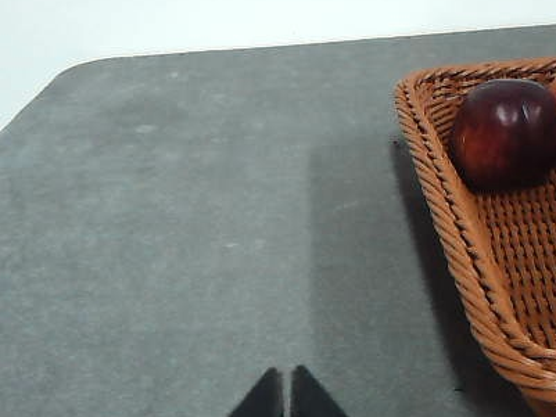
What's the camera's distance to the surface at 210,353 (centimetres)? Reply in plain English.
Answer:
It's 29.8 centimeters away.
Tell me the distance from the camera to the surface at 74,345. In centimetres, please. Reply in plain English.
Answer:
The depth is 31.1 centimeters.
How far does the surface at 485,94 lie from the point of view of this shot (centimetres)? Reply in plain English.
Answer:
About 36.0 centimeters.
